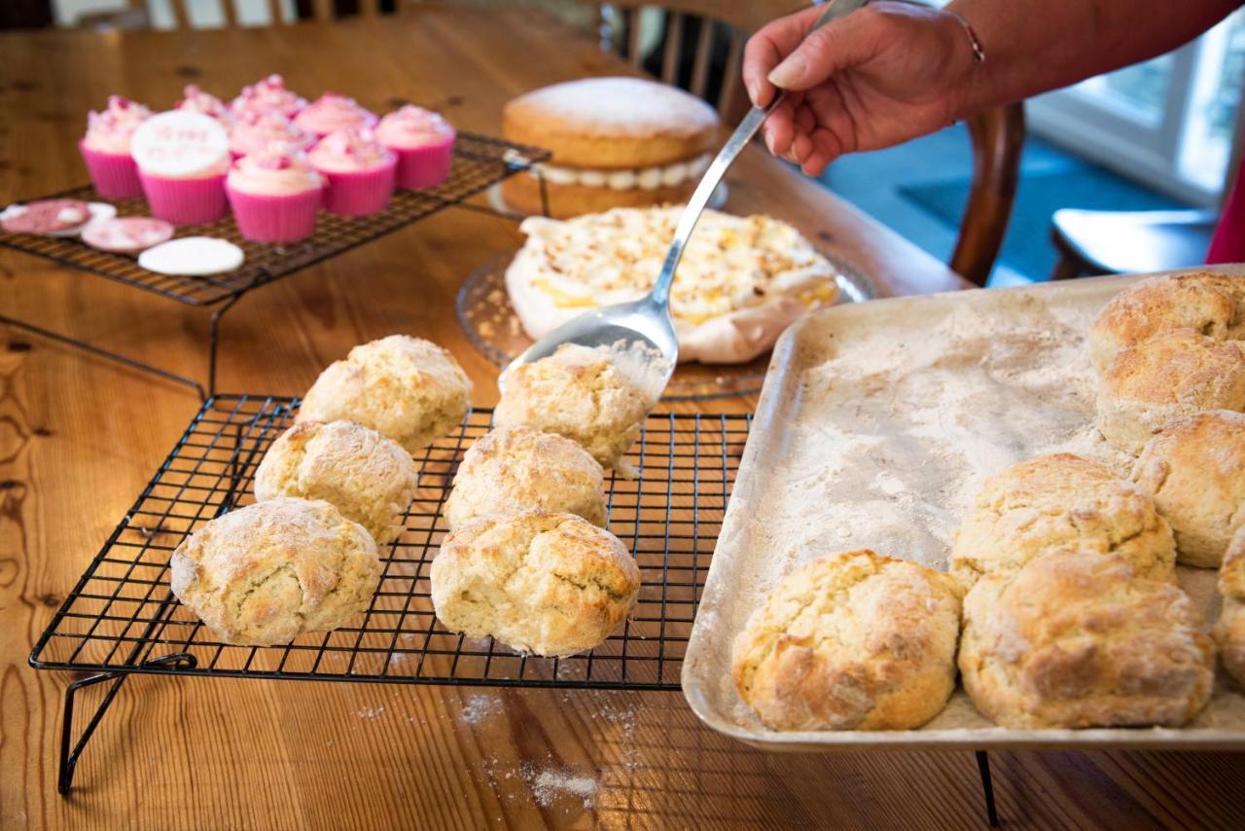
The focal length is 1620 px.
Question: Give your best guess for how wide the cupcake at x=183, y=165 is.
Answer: roughly 75 millimetres

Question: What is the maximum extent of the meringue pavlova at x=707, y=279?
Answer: roughly 209 millimetres

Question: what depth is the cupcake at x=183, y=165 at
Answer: roughly 1044 millimetres

